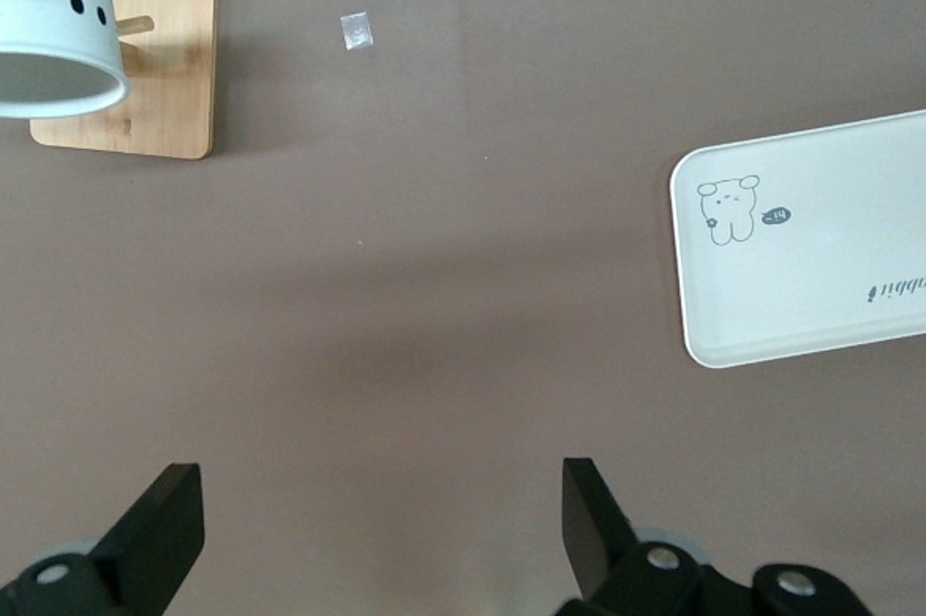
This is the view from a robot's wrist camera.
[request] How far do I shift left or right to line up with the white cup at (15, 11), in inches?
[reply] Left: 6.7 in.
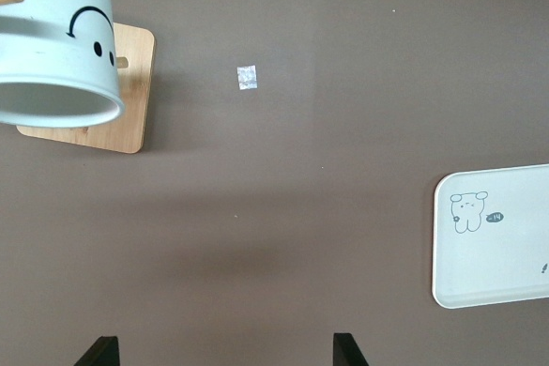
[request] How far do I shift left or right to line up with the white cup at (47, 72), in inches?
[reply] Left: 4.0 in.
